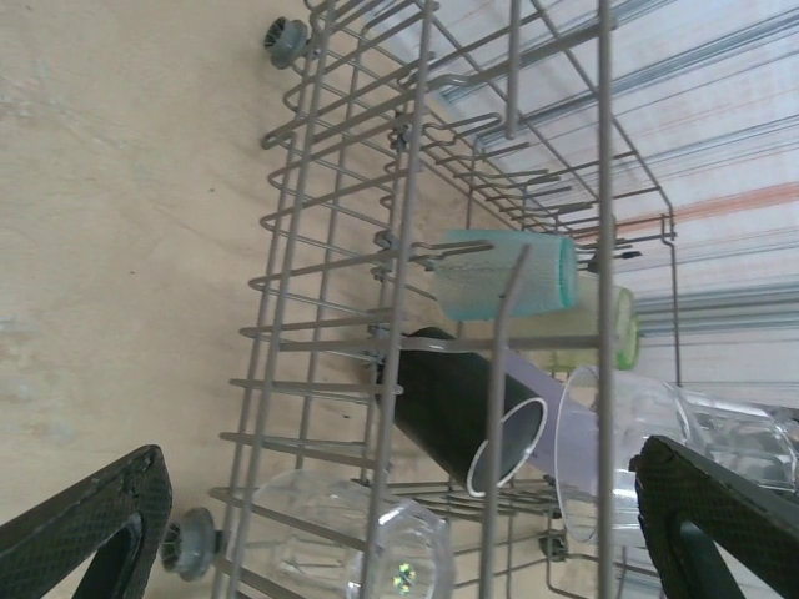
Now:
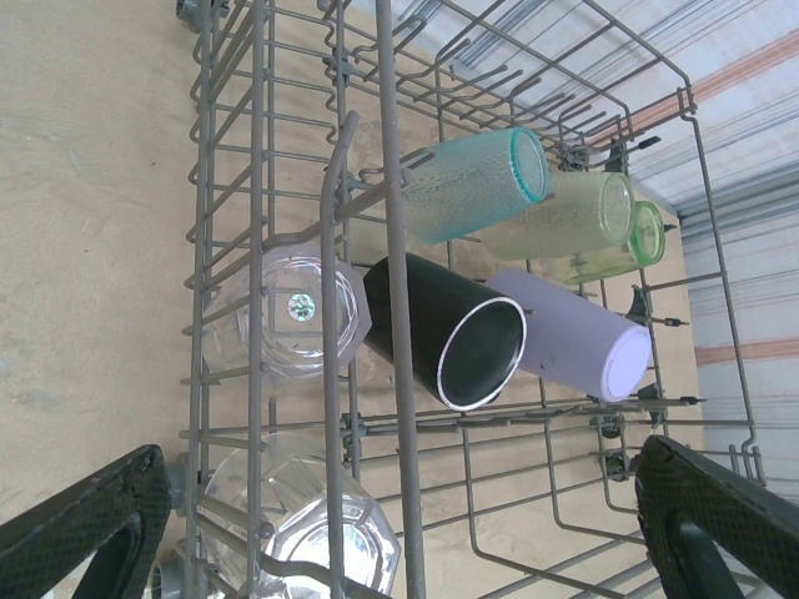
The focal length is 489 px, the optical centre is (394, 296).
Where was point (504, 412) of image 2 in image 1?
hidden
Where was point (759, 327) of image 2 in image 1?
hidden
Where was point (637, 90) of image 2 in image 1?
[621, 202]
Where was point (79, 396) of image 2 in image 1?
[98, 433]
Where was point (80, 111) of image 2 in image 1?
[152, 122]
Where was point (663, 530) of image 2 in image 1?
on the gripper
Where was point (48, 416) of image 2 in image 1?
[62, 453]
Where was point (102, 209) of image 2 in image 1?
[156, 229]
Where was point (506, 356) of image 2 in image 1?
[521, 445]
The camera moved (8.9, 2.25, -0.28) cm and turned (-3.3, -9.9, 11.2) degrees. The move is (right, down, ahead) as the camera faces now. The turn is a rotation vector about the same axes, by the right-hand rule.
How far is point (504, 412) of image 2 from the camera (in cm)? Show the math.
Same point in image 1: hidden, so can't triangulate
Depth ≈ 47.4 cm
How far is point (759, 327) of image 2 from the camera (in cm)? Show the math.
Same point in image 1: hidden, so can't triangulate
Depth ≈ 77.0 cm
